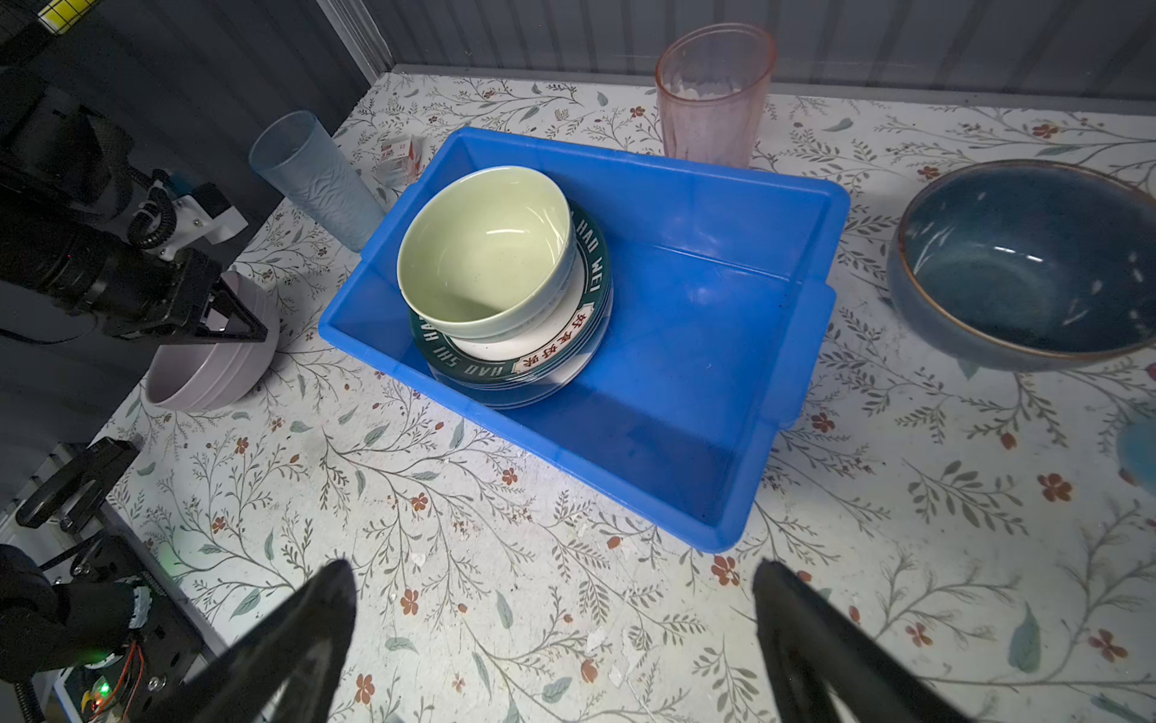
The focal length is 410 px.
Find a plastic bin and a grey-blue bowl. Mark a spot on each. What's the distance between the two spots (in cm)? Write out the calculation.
Plastic bin: at (664, 425), depth: about 33.1 cm
Grey-blue bowl: at (1021, 264), depth: about 30.2 cm
Gap in the image plane: about 28.4 cm
Depth gap = 33.1 - 30.2 = 2.9 cm
Straight-line distance = sqrt(gap in the image plane^2 + depth gap^2) = sqrt(28.4^2 + 2.9^2) = 28.5 cm
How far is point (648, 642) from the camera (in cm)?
28.0
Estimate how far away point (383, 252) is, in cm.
38.3
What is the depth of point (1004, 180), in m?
0.284
